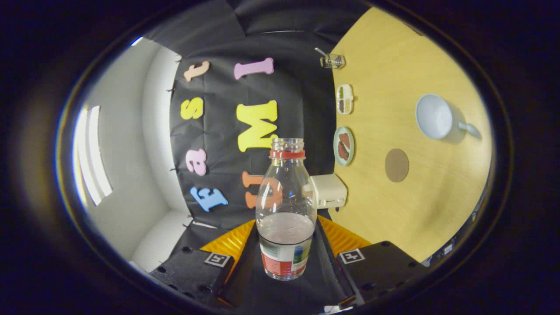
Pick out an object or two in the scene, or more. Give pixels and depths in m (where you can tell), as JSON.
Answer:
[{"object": "bench", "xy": [393, 66]}, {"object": "white box", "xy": [330, 190], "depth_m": 0.632}, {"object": "bottle", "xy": [286, 210], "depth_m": 0.110}]

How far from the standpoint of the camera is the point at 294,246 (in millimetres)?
107

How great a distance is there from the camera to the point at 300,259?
11.3 centimetres

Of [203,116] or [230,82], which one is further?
[203,116]

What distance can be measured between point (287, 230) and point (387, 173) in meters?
0.417

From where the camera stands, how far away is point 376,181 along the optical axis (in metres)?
0.438

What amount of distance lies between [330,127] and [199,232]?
1.495 meters

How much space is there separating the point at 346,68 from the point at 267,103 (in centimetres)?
54.5

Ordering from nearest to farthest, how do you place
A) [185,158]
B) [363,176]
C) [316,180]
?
[363,176], [316,180], [185,158]

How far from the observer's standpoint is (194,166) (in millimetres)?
1077

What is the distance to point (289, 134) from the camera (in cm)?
88.0

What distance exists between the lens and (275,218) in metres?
0.110

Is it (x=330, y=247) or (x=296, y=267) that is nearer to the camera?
(x=330, y=247)

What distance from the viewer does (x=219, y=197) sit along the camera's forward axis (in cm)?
110.9

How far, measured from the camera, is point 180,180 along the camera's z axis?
3.773 feet

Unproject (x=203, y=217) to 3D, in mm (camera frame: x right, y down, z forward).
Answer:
(-822, 645, 1208)

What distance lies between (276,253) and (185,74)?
1552mm

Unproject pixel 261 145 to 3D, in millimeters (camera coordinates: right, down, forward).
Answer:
(-147, -135, 930)
